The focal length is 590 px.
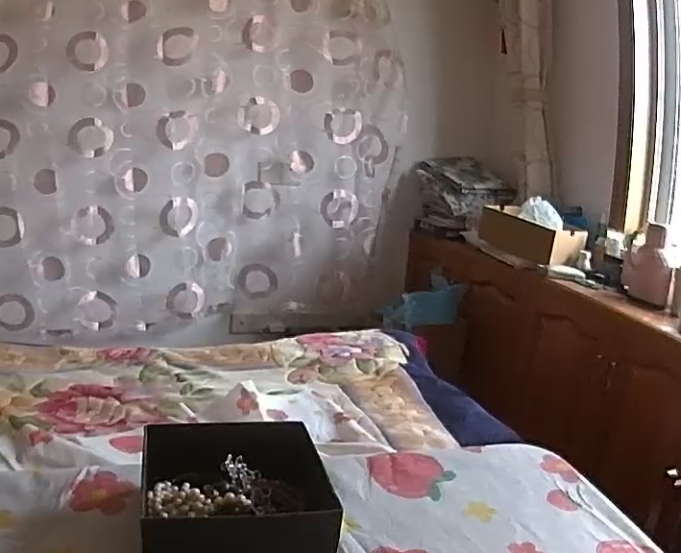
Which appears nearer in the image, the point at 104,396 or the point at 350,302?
the point at 104,396

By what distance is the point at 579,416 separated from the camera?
1.63 metres

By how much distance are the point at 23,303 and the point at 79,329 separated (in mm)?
235

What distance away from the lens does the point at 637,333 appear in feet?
4.80

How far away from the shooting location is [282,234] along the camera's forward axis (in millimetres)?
2275

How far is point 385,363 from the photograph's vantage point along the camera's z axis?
1449mm

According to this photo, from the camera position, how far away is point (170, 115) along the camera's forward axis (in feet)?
6.63

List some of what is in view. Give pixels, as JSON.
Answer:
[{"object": "black box", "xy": [240, 503]}]

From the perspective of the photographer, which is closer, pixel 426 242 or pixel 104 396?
pixel 104 396

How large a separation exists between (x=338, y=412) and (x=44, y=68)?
5.079ft

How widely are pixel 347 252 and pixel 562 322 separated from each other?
0.95m

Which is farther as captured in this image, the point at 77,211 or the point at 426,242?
the point at 426,242

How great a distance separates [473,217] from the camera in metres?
2.25

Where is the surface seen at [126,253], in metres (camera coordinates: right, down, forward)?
(-0.768, -0.100, 2.061)

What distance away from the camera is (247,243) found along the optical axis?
88.04 inches

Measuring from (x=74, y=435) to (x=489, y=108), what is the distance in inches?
86.90

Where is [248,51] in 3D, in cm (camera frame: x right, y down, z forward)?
(-29.6, -85.0, 207.9)

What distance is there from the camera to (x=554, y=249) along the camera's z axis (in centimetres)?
185.0
